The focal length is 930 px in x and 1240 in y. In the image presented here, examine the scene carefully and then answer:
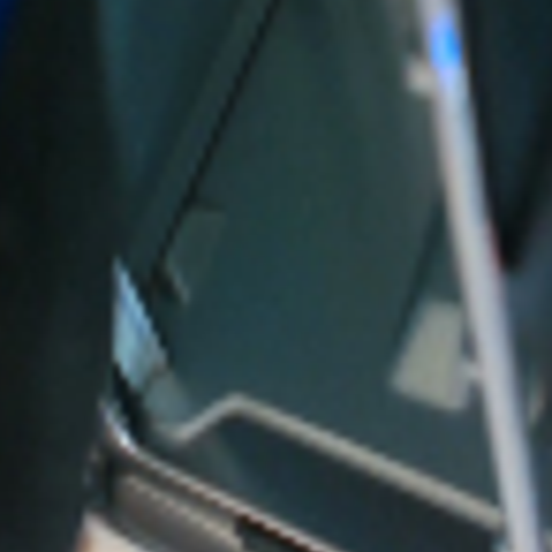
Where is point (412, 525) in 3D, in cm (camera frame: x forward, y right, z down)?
(12.5, 1.8, 2.5)

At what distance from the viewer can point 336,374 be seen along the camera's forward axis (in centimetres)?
13.5

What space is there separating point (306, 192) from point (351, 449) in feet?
0.12

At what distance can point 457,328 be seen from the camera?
0.13 meters

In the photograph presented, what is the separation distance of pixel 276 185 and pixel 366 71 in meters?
0.02

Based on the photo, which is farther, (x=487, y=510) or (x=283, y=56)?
(x=283, y=56)

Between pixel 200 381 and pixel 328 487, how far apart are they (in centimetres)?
2.5

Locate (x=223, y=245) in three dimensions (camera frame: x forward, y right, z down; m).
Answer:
(0.153, -0.009, -0.004)

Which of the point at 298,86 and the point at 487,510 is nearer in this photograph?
the point at 487,510

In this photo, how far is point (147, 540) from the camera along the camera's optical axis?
148 mm

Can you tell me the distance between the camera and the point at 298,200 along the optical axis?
0.15 m

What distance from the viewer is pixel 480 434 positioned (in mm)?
124

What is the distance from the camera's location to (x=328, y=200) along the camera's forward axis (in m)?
0.15

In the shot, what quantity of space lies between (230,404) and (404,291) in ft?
0.10

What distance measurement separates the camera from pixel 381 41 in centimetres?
16.1

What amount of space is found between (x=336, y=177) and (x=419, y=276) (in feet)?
0.07

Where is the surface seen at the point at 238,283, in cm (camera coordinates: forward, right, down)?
(14.9, -0.6, 0.1)

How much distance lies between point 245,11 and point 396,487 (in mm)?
77

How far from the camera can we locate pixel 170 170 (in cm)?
15.9

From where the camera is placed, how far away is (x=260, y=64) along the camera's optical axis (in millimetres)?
169
